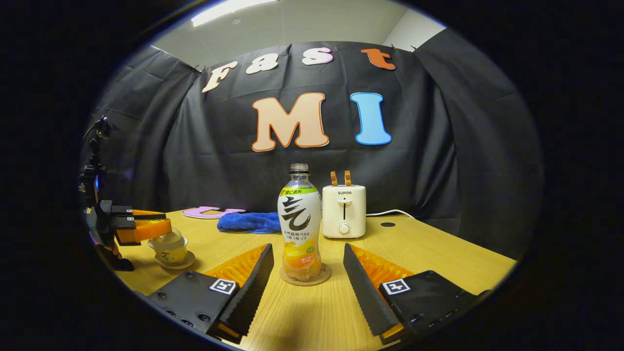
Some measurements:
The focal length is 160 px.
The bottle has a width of 56 mm.
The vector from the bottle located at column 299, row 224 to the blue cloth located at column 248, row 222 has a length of 341 mm.
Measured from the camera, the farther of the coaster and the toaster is the toaster.
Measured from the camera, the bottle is 199 mm away.
